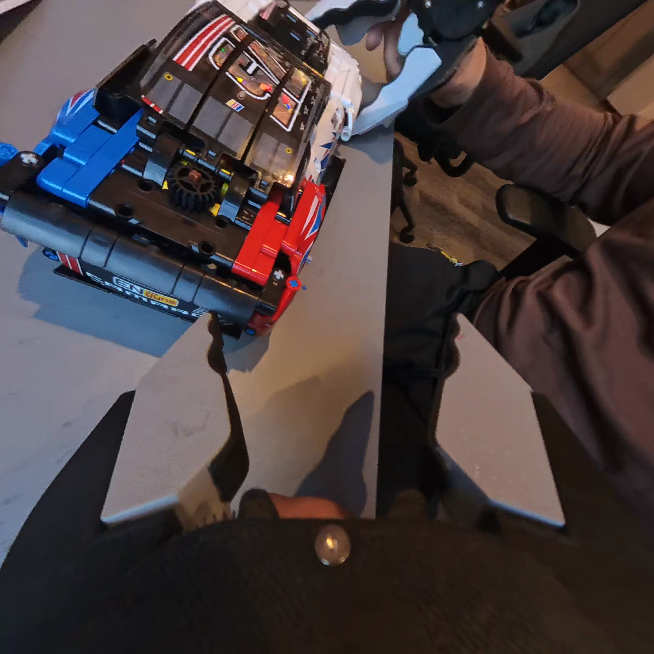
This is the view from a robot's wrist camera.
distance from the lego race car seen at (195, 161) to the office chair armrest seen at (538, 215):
479 mm
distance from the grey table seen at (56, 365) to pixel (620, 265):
444 mm
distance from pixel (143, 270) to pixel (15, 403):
77 mm
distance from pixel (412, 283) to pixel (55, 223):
355 mm
